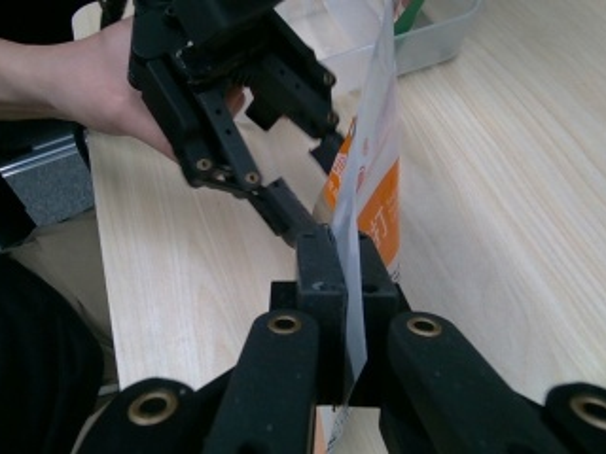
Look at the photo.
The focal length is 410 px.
**Question:** Depth reading at the point at (x=296, y=44) in cm? A rough figure will do.
**Answer:** 21

**Question:** Now find how far the point at (x=296, y=44) is from the point at (x=298, y=350). Give it in cm. A rough figure will do.
**Answer:** 18

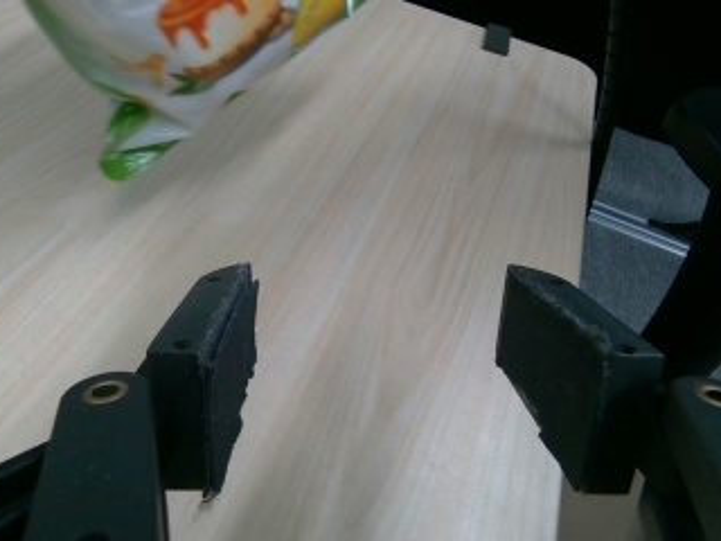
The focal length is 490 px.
**Question:** Depth reading at the point at (x=70, y=111) in cm? A rough figure will do.
**Answer:** 26

**Question:** Now find how far the point at (x=107, y=411) is from the point at (x=70, y=111). Give it in cm. A rough figure will do.
**Answer:** 25

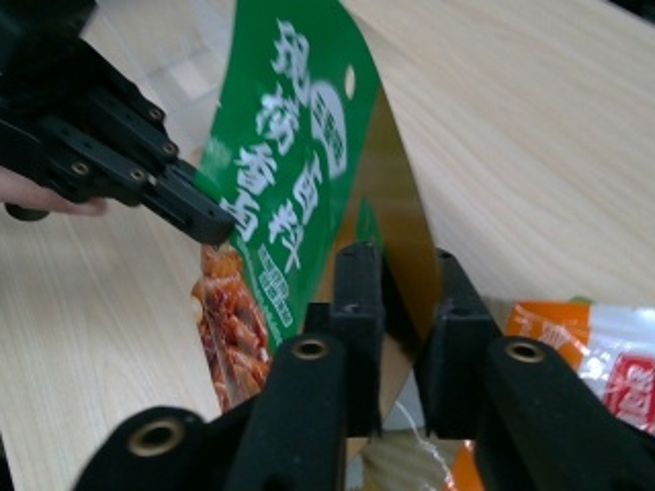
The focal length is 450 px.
**Question:** Depth reading at the point at (x=576, y=101) in cm? A rough figure will do.
**Answer:** 36

**Question:** Now find how far the point at (x=299, y=127) is from the point at (x=613, y=375). Give it in cm. A rough figure will do.
**Answer:** 18

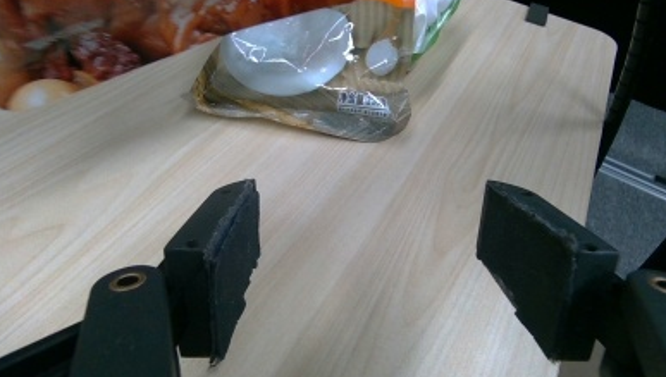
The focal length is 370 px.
**Question:** Depth reading at the point at (x=429, y=252) in cm? A rough figure will do.
**Answer:** 20

**Question:** Now find how far the point at (x=524, y=315) is from the point at (x=429, y=252). Give it in cm. A rough figure will do.
**Answer:** 12

